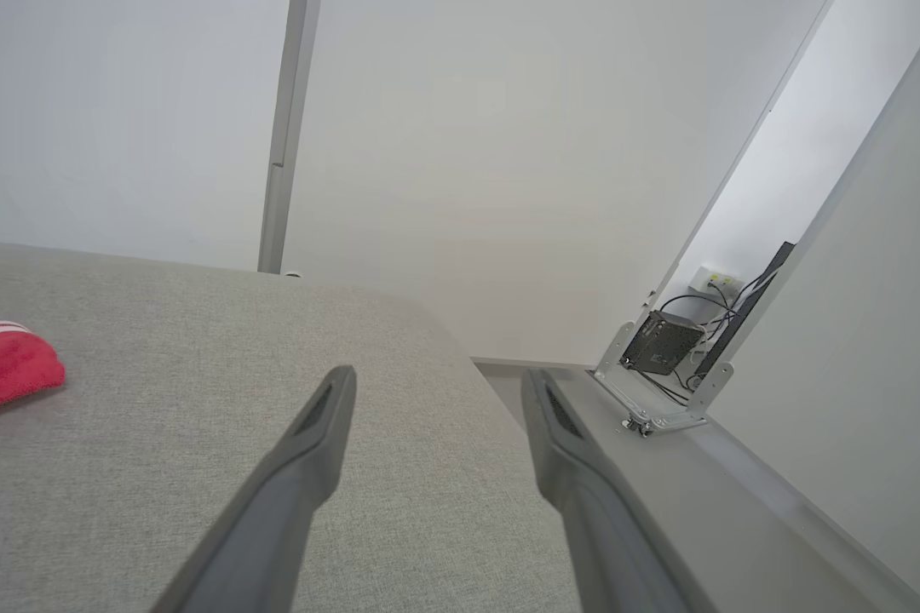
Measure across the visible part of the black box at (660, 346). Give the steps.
Real size: about 20.3 cm
Endpoints: (644, 371), (681, 317)
Size in pixels = sqrt((681 - 644)^2 + (371 - 317)^2) = 65 px
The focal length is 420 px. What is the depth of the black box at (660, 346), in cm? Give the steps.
Depth = focal length * real size / size in pixels = 420 * 20.3 / 65 = 131.2 cm
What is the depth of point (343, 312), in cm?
46.0
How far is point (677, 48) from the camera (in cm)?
71.9
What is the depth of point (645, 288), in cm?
101.9
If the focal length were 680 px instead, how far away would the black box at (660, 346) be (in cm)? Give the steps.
Depth = focal length * real size / size in pixels = 680 * 20.3 / 65 = 212.4 cm
